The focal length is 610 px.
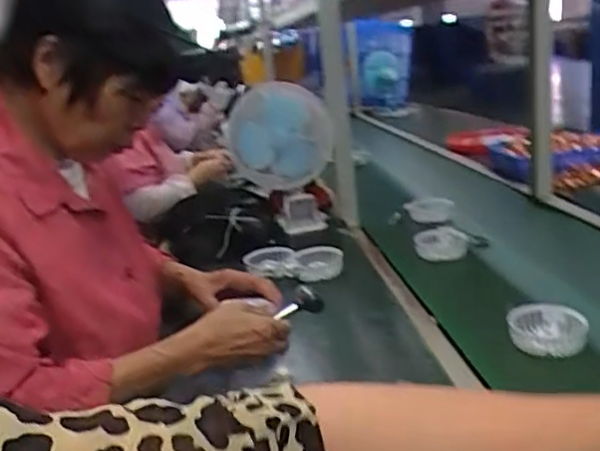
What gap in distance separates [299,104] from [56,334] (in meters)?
0.711

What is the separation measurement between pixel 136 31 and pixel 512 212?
89.0cm

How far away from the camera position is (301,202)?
1263 millimetres

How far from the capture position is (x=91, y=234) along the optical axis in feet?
2.518

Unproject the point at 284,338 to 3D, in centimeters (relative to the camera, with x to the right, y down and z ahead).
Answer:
(-1.8, 13.5, 72.7)

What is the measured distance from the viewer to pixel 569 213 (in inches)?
48.59

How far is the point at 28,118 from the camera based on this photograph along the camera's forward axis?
0.710 metres

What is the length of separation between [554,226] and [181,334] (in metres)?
0.831

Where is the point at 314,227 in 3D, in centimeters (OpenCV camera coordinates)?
(3.0, 0.5, 127.3)

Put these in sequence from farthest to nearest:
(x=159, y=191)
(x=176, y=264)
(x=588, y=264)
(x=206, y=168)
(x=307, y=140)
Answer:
(x=206, y=168) > (x=159, y=191) > (x=307, y=140) > (x=588, y=264) > (x=176, y=264)

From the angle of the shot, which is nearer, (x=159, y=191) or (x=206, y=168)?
(x=159, y=191)

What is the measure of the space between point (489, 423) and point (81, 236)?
567 millimetres

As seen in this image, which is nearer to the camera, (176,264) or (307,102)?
(176,264)

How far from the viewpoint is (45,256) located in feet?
2.232

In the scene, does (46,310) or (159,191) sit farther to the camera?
(159,191)

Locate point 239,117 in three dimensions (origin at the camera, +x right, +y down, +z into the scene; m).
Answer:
(-0.131, -0.236, 1.328)

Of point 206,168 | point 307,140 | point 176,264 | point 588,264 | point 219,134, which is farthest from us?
point 219,134

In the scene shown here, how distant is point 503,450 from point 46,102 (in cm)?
60.0

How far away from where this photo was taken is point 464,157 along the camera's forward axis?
1.733 m

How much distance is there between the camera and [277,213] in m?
1.315

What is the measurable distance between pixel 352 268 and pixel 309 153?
0.281 m

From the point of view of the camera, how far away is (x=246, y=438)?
0.988 ft

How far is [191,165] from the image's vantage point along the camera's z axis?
1825 millimetres
